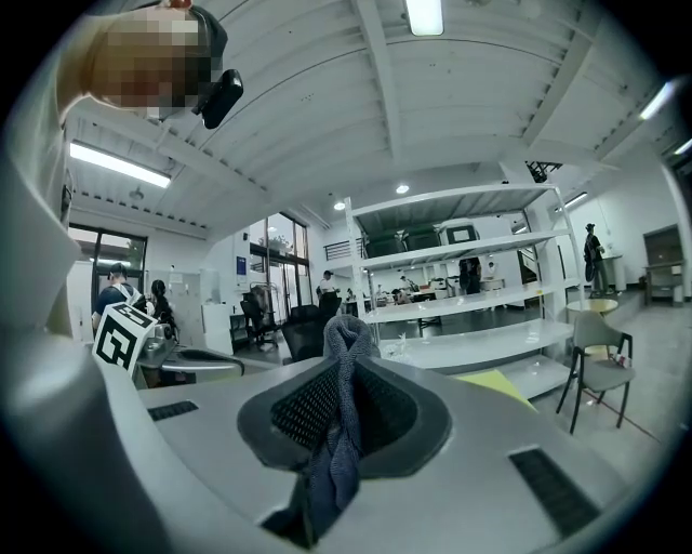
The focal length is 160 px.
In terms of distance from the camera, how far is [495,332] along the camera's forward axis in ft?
4.053

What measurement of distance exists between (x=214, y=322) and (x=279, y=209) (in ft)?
7.697

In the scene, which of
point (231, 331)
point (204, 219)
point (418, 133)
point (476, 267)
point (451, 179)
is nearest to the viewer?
point (418, 133)

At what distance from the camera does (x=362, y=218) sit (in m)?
1.336

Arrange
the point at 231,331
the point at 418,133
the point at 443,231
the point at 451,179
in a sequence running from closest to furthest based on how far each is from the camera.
the point at 443,231, the point at 418,133, the point at 231,331, the point at 451,179

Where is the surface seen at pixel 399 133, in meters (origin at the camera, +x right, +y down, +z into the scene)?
(0.529, -1.433, 1.291)

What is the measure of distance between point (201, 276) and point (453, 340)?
3910 millimetres

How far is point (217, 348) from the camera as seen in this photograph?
2.385 metres

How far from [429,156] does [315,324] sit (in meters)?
2.397

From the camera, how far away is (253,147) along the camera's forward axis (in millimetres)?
1384

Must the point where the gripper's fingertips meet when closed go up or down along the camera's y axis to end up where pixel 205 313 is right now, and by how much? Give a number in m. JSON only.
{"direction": "down", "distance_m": 0.600}

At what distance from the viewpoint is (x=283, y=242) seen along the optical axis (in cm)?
535.6

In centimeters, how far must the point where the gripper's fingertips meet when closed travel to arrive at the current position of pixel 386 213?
136.6

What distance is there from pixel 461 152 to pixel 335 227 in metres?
5.645

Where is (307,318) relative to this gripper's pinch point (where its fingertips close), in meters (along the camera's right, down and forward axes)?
(-0.416, 0.403, 1.613)

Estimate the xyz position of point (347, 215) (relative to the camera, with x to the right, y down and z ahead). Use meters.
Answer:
(0.008, -0.488, 1.269)

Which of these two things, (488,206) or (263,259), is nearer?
(488,206)

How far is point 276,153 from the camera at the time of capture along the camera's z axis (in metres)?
1.547

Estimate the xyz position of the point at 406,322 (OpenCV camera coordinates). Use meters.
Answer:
(1.485, 1.162, 3.891)

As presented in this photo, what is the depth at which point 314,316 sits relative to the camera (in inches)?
69.20

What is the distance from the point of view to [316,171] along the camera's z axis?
1996 millimetres

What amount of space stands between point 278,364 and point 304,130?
312.6 centimetres

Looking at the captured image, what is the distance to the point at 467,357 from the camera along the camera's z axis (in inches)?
37.86

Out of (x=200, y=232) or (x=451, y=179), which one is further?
(x=451, y=179)

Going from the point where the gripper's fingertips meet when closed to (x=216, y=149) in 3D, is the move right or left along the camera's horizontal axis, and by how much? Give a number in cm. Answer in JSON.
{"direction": "left", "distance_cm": 141.5}

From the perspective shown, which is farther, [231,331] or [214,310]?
[231,331]

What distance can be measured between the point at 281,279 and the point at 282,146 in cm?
430.4
